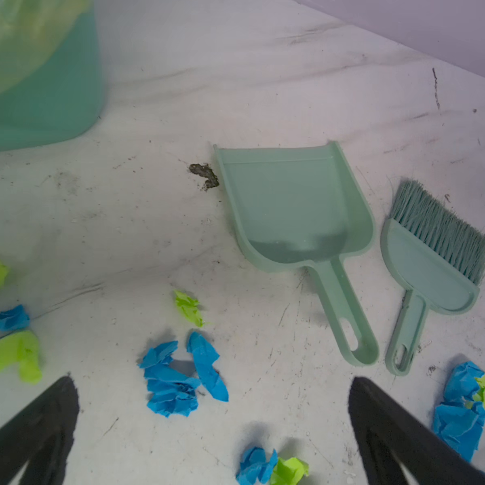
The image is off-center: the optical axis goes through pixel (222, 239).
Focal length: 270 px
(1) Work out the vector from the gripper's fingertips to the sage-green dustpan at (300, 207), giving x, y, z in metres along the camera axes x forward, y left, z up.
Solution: 0.187, -0.087, 0.081
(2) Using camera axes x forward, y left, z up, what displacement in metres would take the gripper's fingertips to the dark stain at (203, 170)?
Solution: 0.172, 0.012, 0.113
